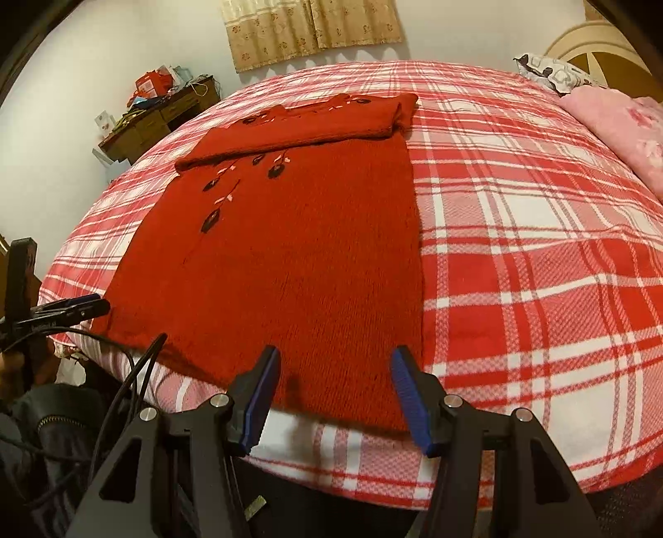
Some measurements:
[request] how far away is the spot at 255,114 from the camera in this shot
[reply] 0.484 m
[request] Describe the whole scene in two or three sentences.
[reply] A red knitted garment is spread out on a bed covered in red and white plaid fabric, with pillows at the right. Behind the bed are a wooden desk with items piled on it and a patterned yellowish curtain on a pale wall. Black gripper jaws and cables are visible at the bottom and left of the view.
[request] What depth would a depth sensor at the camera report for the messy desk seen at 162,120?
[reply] 1.360 m
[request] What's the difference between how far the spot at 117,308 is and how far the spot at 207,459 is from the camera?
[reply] 0.155 m
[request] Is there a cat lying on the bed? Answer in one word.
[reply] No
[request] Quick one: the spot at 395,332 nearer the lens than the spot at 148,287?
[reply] yes
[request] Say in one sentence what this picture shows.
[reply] A red knitted garment with dark leaf-like decorations lies on a bed with a red and white plaid cover, with black gripper jaws in the foreground.
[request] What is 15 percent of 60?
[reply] It is 9.
